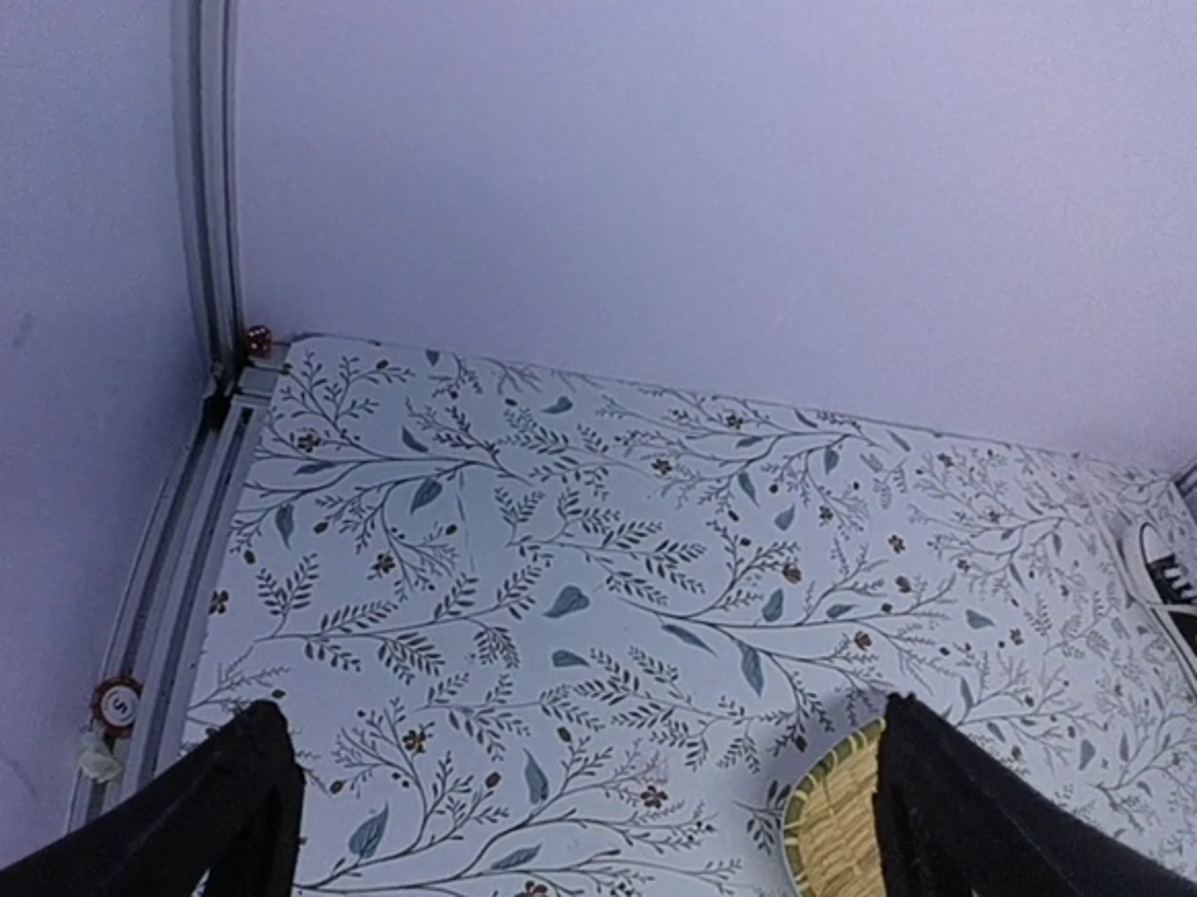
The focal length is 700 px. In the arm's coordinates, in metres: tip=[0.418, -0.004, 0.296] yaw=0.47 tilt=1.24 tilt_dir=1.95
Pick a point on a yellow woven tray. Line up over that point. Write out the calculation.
Yellow woven tray: at (829, 844)
Where the gripper would land: (436, 884)
Offset right in the image: about 0.224 m
Offset up in the image: about 0.022 m
Image right, in the arm's axes = (cos(yaw), sin(yaw)) = (cos(0.47), sin(0.47)) = (0.892, 0.453)
Image up, in the arm's axes = (-sin(yaw), cos(yaw)) = (-0.453, 0.892)
Move = offset right * image right + offset up * image up = 0.224 * (0.892, 0.453) + 0.022 * (-0.453, 0.892) = (0.190, 0.121) m
New position = tip + move = (0.418, -0.004) + (0.190, 0.121) = (0.608, 0.117) m
Length of the move = sqrt(0.190^2 + 0.121^2) = 0.225 m
Lined up before moving (within 0.02 m)? 0.225 >= 0.02, so no
